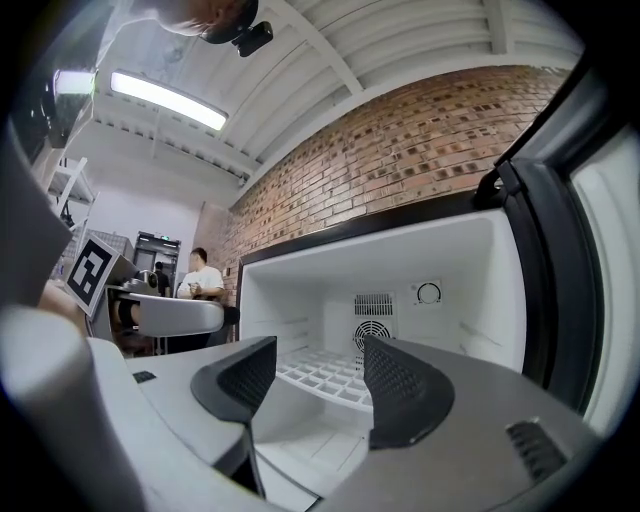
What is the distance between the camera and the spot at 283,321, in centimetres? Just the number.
33.4
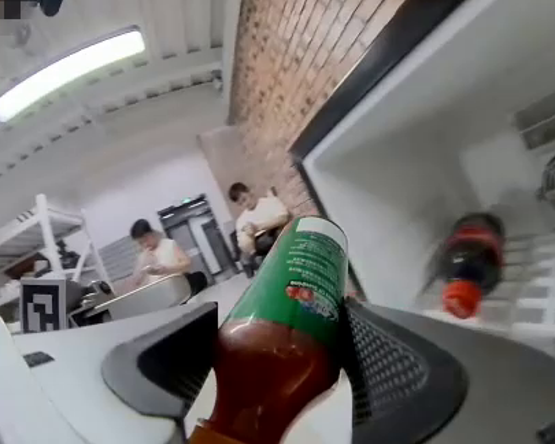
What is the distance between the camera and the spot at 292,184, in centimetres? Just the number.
142.1
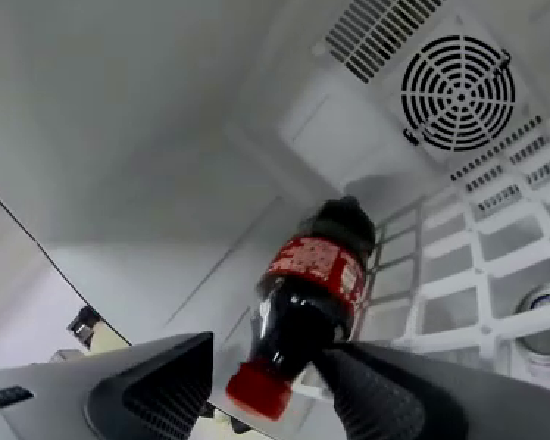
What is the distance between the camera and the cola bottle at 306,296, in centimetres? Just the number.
9.7
